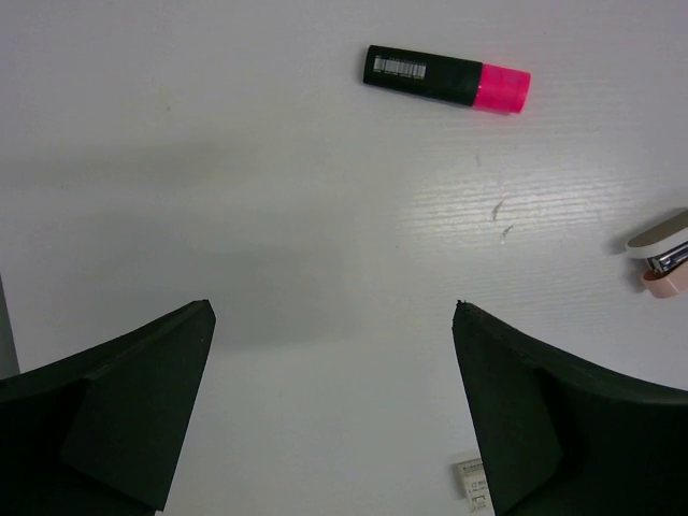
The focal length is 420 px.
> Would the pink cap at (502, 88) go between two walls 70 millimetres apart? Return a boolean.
True
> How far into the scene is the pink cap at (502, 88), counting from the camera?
262 millimetres
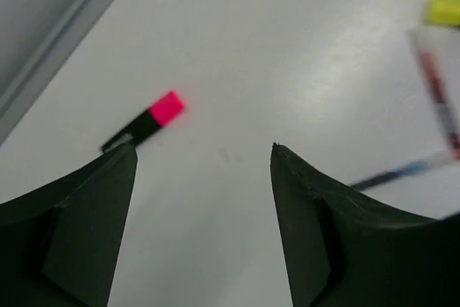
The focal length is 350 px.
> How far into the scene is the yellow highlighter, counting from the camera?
341 millimetres
